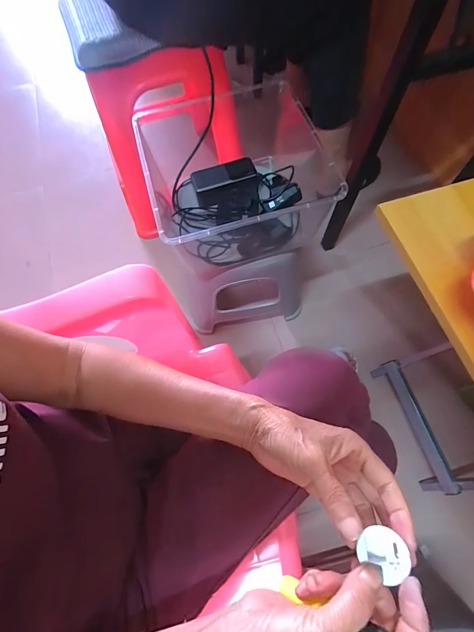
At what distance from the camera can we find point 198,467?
329mm

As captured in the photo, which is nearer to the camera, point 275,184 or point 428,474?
point 275,184

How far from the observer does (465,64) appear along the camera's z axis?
0.515 meters

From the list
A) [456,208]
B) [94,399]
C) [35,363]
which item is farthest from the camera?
[456,208]

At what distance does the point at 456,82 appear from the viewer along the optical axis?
77.1cm

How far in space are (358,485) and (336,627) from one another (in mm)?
100

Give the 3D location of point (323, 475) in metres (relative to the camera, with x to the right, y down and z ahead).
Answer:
(0.065, 0.120, 0.230)

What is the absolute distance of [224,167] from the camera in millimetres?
638

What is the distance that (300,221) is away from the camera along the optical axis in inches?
24.37

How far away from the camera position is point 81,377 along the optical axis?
296 millimetres

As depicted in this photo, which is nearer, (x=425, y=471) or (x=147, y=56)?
(x=147, y=56)

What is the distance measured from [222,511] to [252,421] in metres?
0.113

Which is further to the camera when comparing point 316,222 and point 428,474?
point 428,474

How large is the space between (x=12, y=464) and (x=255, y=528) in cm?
22.4

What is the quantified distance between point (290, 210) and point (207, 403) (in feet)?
1.059

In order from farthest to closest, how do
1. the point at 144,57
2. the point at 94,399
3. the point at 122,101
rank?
the point at 122,101 > the point at 144,57 > the point at 94,399

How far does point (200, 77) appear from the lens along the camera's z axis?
25.32 inches

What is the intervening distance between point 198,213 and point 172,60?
305mm

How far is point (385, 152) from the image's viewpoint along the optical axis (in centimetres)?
94.0

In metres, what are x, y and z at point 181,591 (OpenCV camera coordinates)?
(-0.052, 0.259, 0.290)

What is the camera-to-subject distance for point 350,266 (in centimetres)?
93.6

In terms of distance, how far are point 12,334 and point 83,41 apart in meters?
0.716

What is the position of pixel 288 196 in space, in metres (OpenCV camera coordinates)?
(0.100, -0.233, 0.600)
